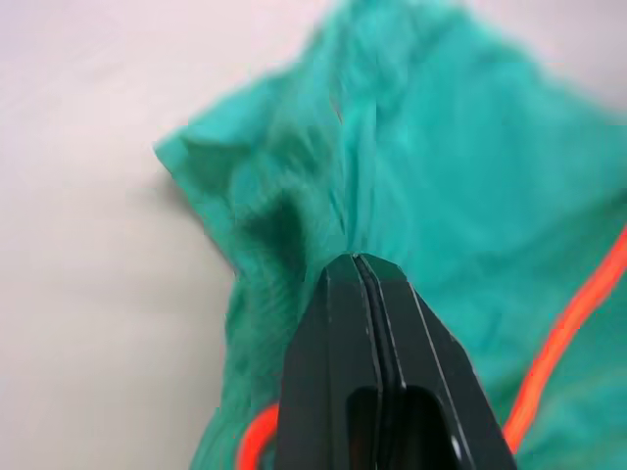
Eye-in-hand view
the spot at (199, 154) ↔ the spot at (452, 351) distance (inches):
5
the spot at (304, 351) ↔ the spot at (217, 238) distance (inches):
3
the spot at (447, 333) ↔ the spot at (335, 367) distance (inches):
1
the spot at (335, 367) camera distance (inches):
2
viewer distance to the spot at (447, 333) (inches):
3
extra depth of the spot at (217, 238) over the spot at (452, 351) (inches):
3
the spot at (199, 154) depth estimate (inches):
6
